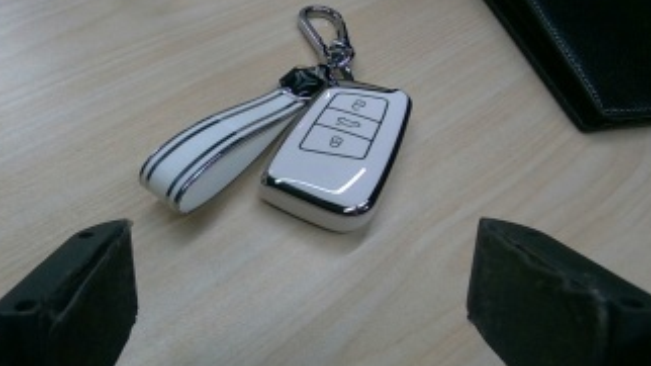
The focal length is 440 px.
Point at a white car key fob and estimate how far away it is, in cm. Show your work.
Pixel: (326, 172)
Opposite edges: (290, 129), (389, 170)
Span in the image = sqrt((389 - 290)^2 + (170 - 129)^2) = 107 px
True span: about 3.8 cm
Depth = focal length * true span / span in the image = 440 * 3.8 / 107 = 15.6 cm
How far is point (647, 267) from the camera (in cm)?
15.3
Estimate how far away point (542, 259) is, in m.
0.075
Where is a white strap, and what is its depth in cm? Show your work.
Pixel: (189, 168)
Opposite edges: (206, 120), (242, 169)
Span in the image = sqrt((242 - 206)^2 + (169 - 120)^2) = 61 px
True span: about 2.1 cm
Depth = focal length * true span / span in the image = 440 * 2.1 / 61 = 15.1 cm
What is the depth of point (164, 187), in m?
0.140
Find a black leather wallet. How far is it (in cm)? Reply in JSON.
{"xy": [601, 23], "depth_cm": 20.9}
